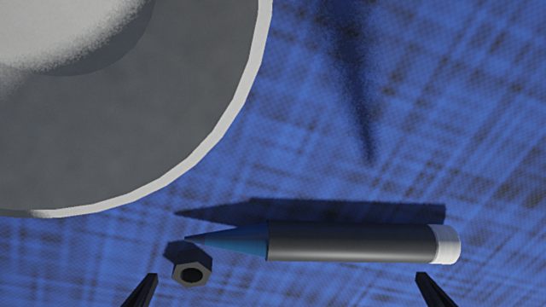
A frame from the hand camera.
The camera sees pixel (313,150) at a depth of 147mm.
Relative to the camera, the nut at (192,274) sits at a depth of 174mm.
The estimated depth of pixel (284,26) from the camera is 120mm.
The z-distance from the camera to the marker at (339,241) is 154mm.
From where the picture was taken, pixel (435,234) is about 162mm away.
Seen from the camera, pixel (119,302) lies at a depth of 186mm.
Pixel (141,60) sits 115mm from the camera.
